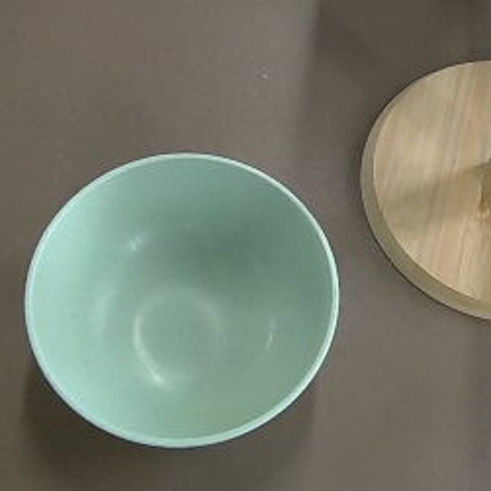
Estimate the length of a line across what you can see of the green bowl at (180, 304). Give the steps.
Physical size: about 13.3 cm
Edges: (26, 300), (337, 300)
Apparent size = 337 - 26 = 311 px
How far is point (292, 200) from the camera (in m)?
0.409
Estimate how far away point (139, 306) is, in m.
0.430
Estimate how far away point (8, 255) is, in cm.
45.1
